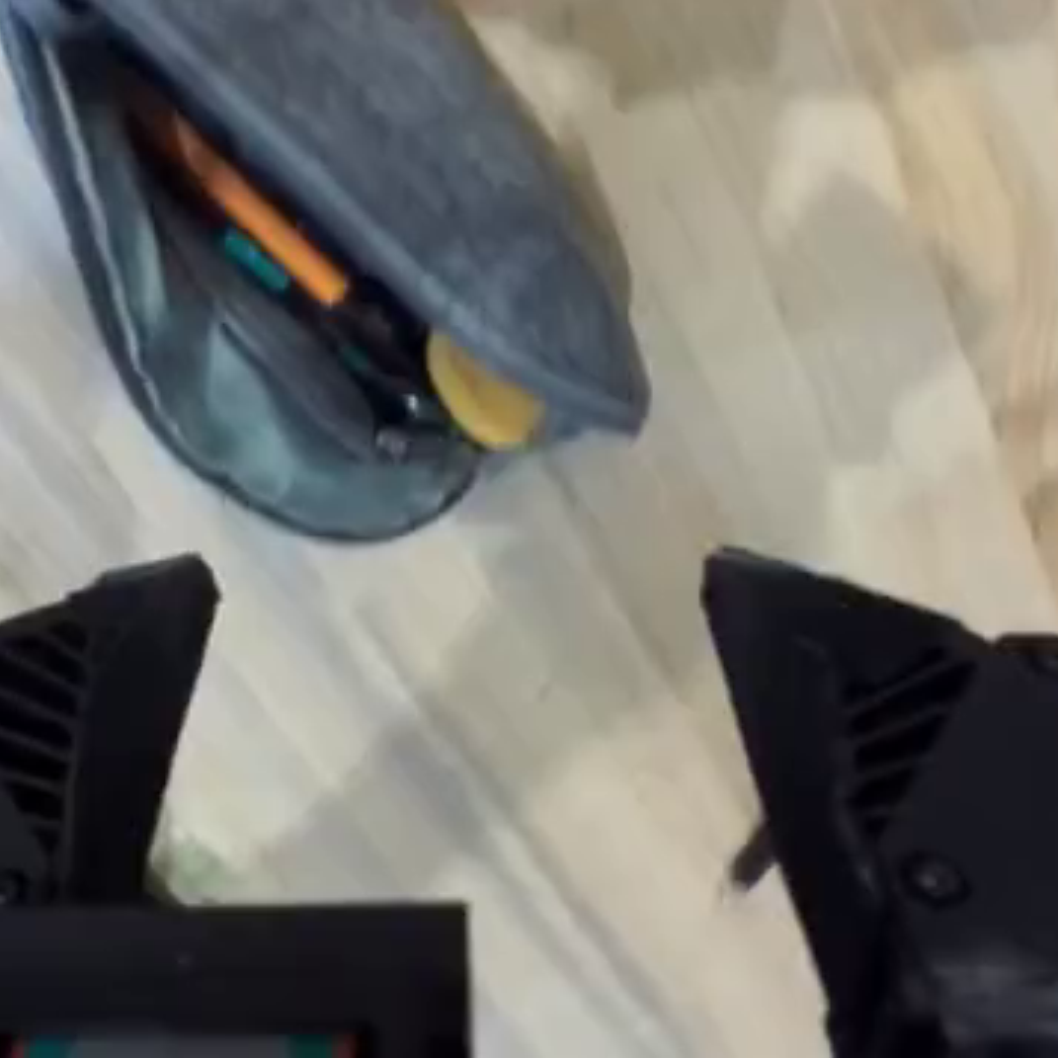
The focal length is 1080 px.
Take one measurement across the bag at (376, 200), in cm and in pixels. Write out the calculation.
Physical size ≈ 12.3 cm
Opposite edges: (88, 300), (545, 143)
Size in the image = √((545 − 88)² + (300 − 143)²) = 483 px
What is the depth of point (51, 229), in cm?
34.3
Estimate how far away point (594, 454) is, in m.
0.367
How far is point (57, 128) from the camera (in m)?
0.243
